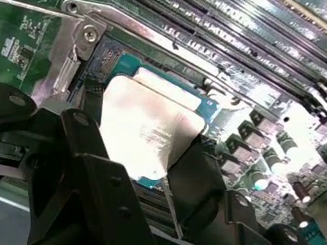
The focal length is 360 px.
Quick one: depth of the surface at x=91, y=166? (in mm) 84 millimeters
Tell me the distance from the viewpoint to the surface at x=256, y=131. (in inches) 7.9 inches
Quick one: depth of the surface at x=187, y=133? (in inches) 5.9 inches
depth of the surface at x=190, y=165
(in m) 0.148 meters
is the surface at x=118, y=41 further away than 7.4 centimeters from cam yes
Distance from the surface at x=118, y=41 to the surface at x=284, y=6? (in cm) 7.6 centimeters
